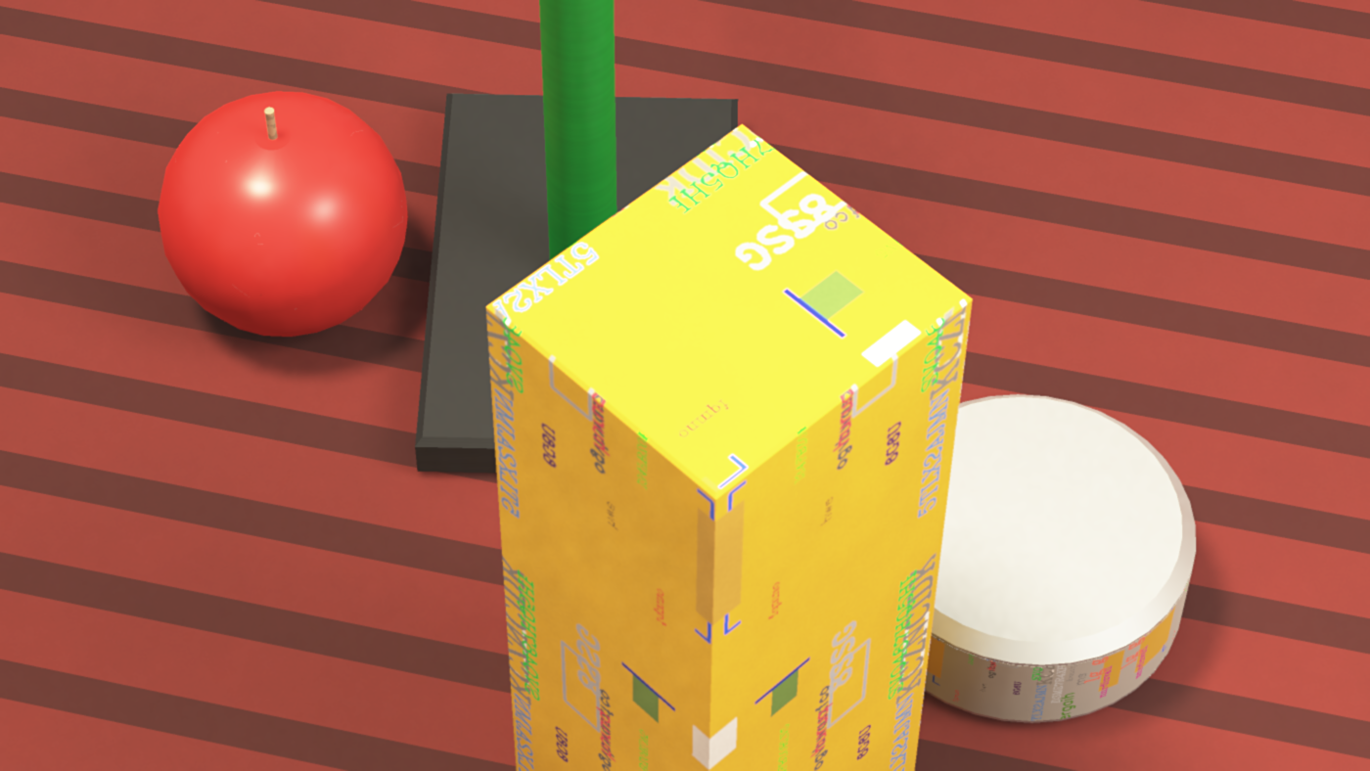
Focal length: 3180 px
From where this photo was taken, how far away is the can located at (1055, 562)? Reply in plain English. Somewhere near 80.3 cm.
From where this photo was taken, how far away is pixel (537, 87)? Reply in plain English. Somewhere near 95.1 cm.
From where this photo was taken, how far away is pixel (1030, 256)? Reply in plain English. Somewhere near 91.1 cm.
